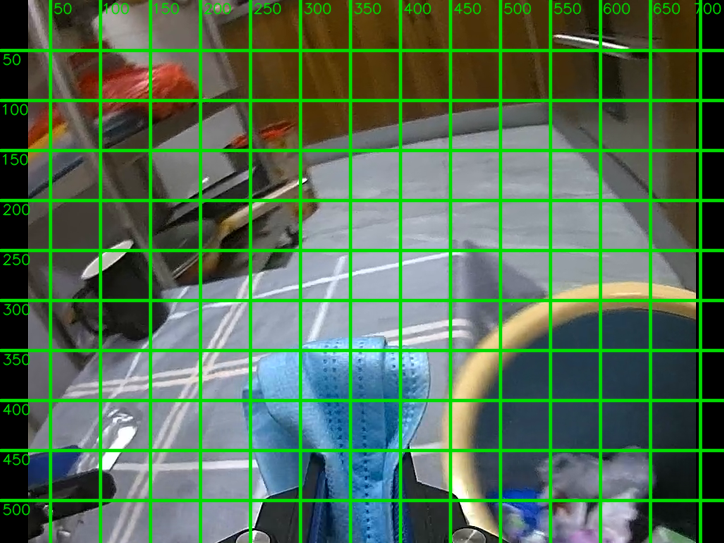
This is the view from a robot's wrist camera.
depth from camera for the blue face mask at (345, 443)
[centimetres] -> Approximately 10.6cm
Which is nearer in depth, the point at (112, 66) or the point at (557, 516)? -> The point at (557, 516)
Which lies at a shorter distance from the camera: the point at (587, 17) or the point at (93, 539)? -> The point at (93, 539)
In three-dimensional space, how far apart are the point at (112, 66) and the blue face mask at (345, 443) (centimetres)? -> Approximately 104.2cm
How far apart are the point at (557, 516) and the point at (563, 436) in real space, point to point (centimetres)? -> Approximately 7.6cm
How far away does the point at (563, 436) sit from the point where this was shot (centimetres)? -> Approximately 34.6cm
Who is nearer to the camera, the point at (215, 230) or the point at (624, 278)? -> The point at (624, 278)
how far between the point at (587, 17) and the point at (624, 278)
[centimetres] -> Approximately 63.3cm
